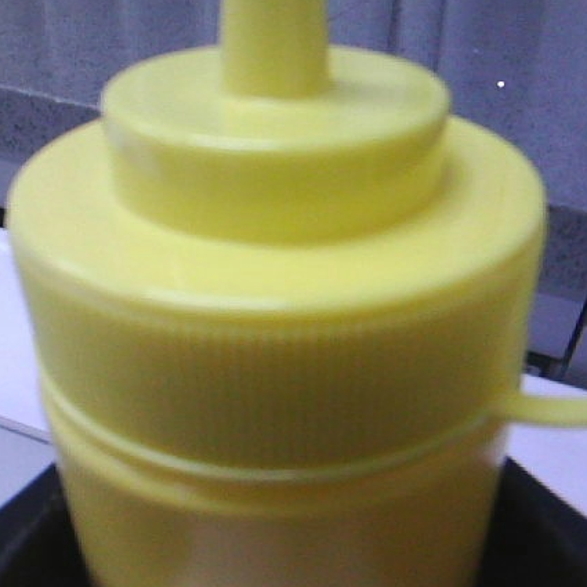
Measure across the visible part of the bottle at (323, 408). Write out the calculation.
Actual size ≈ 8.0 cm
Edge pixels: (68, 134), (474, 570)
Apparent size = √((474 − 68)² + (570 − 134)²) = 596 px
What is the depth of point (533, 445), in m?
0.306
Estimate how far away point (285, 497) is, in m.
0.068
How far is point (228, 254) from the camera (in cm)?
6.5
